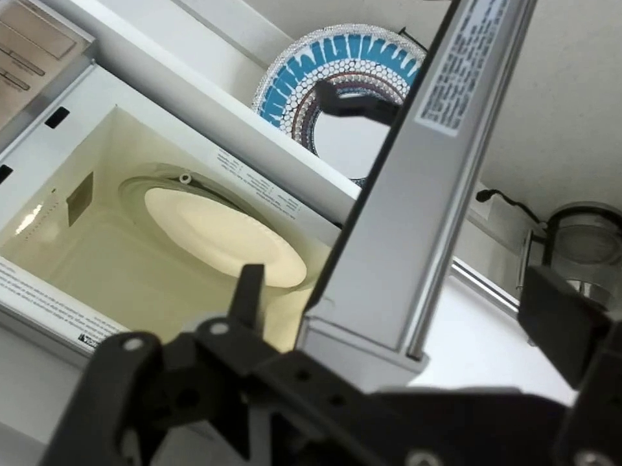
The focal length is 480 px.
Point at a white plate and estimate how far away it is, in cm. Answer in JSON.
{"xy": [220, 233], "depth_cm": 62.9}
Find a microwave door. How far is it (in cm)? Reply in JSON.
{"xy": [390, 246], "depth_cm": 14.6}
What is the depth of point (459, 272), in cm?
56.4
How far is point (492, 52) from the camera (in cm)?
19.3
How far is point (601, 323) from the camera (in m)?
0.126
